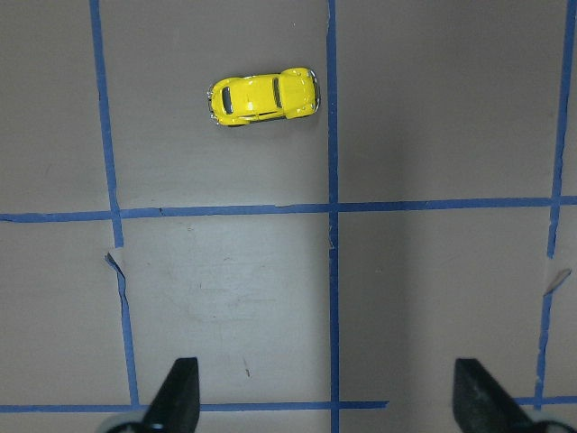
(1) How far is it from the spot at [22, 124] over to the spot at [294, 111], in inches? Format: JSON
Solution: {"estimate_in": 11.6}
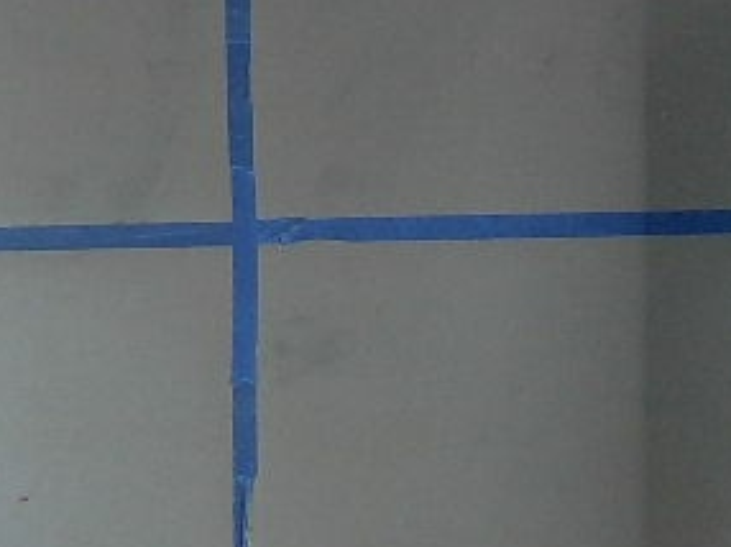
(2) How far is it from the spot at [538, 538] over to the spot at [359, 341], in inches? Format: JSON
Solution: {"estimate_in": 4.5}
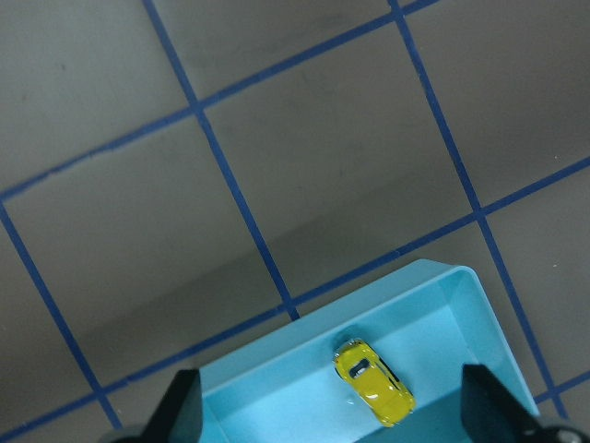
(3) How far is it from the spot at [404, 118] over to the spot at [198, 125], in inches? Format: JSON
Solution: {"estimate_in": 8.9}
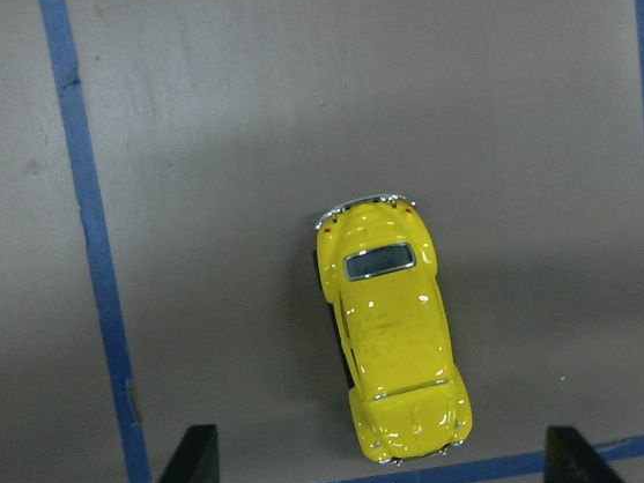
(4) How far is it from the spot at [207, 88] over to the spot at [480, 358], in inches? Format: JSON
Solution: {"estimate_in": 6.3}
